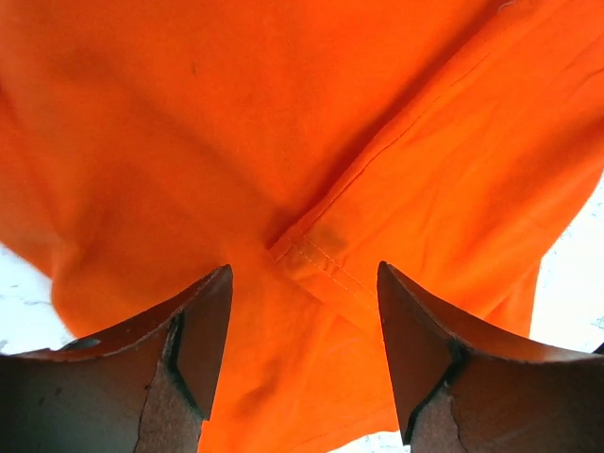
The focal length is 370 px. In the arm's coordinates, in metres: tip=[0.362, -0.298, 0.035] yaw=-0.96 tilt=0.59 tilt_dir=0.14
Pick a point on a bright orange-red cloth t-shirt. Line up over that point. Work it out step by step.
Bright orange-red cloth t-shirt: pixel (300, 143)
Spot straight below the gripper: (295, 261)
Gap right in the image ≈ 0.004 m
Gap up in the image ≈ 0.049 m
Image right, in the arm's axes = (cos(yaw), sin(yaw)) = (cos(-0.96), sin(-0.96)) = (0.574, -0.819)
Image up, in the arm's axes = (-sin(yaw), cos(yaw)) = (0.819, 0.574)
Move = gap right · image right + gap up · image up = 0.004 · (0.574, -0.819) + 0.049 · (0.819, 0.574) = (0.042, 0.025) m
New position = tip + move = (0.362, -0.298) + (0.042, 0.025) = (0.404, -0.273) m
Length of the move = √(0.042² + 0.025²) = 0.049 m
Lined up already (within 0.02 m)? 0.049 ≥ 0.02, so no
